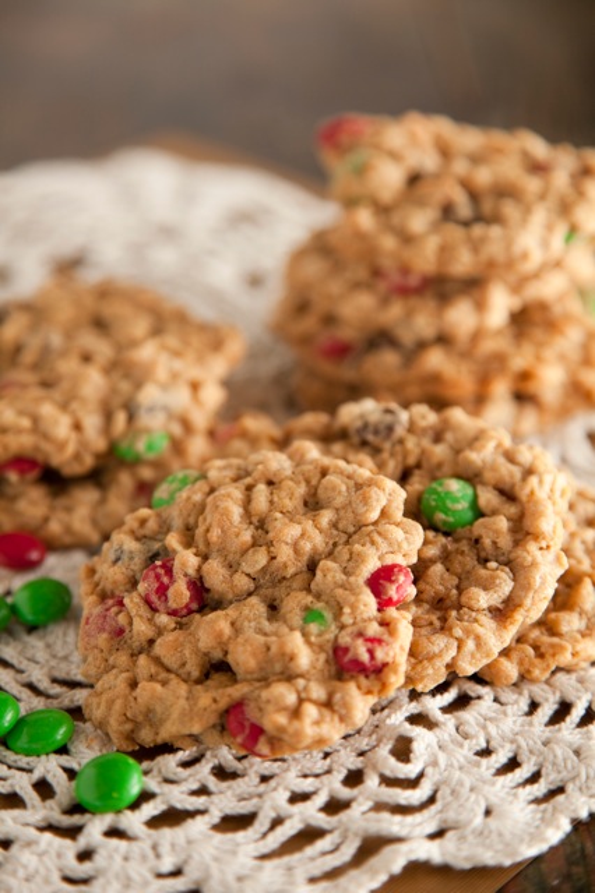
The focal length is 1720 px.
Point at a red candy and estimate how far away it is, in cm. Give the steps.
Pixel: (162, 586)
Opposite edges: (143, 574), (200, 607)
Span in the image = sqrt((200 - 143)^2 + (607 - 574)^2) = 66 px
Real span: about 1.3 cm
Depth = focal length * real span / span in the image = 1720 * 1.3 / 66 = 33.9 cm
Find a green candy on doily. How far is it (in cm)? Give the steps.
Pixel: (41, 733)
Opposite edges: (6, 744), (73, 722)
Span in the image = sqrt((73 - 6)^2 + (744 - 722)^2) = 71 px
Real span: about 1.3 cm
Depth = focal length * real span / span in the image = 1720 * 1.3 / 71 = 31.5 cm
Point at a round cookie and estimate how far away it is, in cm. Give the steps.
Pixel: (469, 556)
Opposite edges: (372, 399), (523, 625)
Span in the image = sqrt((523 - 372)^2 + (625 - 399)^2) = 272 px
Real span: about 5.3 cm
Depth = focal length * real span / span in the image = 1720 * 5.3 / 272 = 33.5 cm
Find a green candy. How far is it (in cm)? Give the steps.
Pixel: (108, 783)
Opposite edges: (74, 796), (141, 769)
Span in the image = sqrt((141 - 74)^2 + (796 - 769)^2) = 72 px
Real span: about 1.3 cm
Depth = focal length * real span / span in the image = 1720 * 1.3 / 72 = 31.1 cm
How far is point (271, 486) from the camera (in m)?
0.342
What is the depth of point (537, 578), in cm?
32.9
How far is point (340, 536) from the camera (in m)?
0.330
